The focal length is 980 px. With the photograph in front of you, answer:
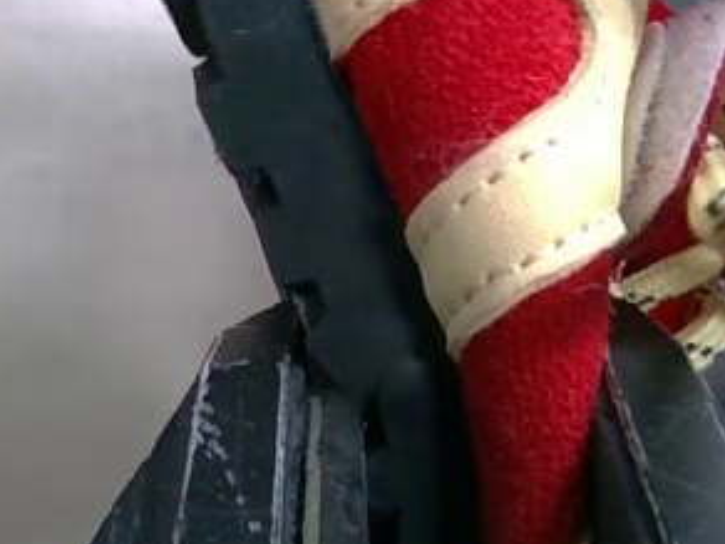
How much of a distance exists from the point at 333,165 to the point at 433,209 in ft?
0.03

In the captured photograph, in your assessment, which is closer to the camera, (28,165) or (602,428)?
(602,428)

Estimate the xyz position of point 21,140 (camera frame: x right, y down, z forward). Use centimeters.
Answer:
(-10.2, -4.0, 29.0)

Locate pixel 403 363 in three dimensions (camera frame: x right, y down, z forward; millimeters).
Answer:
(3, 7, 75)

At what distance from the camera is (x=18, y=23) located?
12.60 inches

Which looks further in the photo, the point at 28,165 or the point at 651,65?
the point at 28,165

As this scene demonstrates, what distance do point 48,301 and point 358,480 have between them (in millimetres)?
206

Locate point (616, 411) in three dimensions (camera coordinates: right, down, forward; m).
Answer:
(0.018, 0.010, 0.070)

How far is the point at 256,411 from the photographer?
0.07 m

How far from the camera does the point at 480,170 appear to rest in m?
0.07

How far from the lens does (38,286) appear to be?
26.0 centimetres

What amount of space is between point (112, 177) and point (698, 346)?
22.0 centimetres

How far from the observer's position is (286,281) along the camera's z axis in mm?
78

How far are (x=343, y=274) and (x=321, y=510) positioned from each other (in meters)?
0.02

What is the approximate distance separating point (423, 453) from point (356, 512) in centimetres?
1.0

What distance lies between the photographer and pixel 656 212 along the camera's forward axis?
85mm

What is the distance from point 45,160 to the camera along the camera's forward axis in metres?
0.29

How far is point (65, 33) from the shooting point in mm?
322

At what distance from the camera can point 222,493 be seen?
64 millimetres
